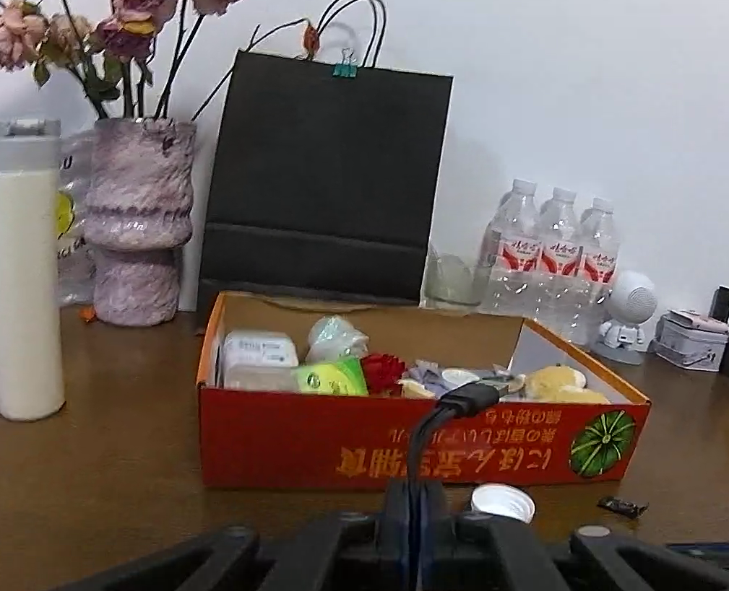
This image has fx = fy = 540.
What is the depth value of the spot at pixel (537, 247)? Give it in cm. I'd estimate 67.9 centimetres.
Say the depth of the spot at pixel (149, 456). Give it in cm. Depth: 34.0 centimetres.
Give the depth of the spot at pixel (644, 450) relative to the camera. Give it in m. Looks like 0.439 metres.
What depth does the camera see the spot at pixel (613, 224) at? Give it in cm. Somewhere near 71.0 centimetres.
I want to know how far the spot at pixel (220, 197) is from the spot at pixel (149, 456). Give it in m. Best guess: 0.316 metres.
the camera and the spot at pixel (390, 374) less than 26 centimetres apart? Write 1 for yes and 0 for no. 0
